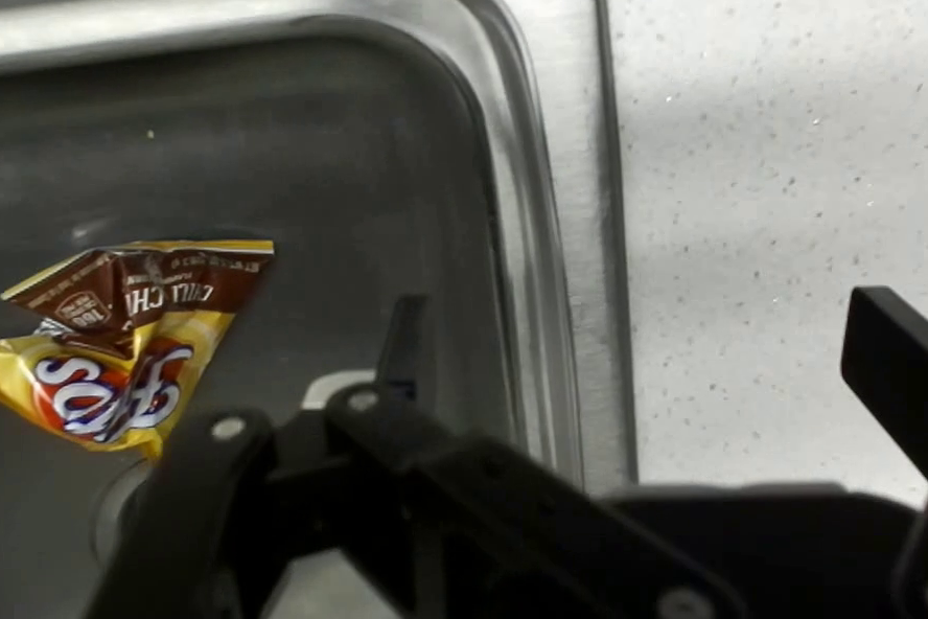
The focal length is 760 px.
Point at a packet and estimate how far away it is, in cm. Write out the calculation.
Location: (138, 301)
Opposite edges: (44, 269), (206, 364)
Apparent size = √((206 − 44)² + (364 − 269)²) = 188 px
Physical size ≈ 9.1 cm
Distance = focal length × physical size / apparent size = 760 × 9.1 / 188 = 36.8 cm
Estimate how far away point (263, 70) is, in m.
0.370
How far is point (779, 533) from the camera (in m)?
0.087
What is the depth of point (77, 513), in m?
0.434
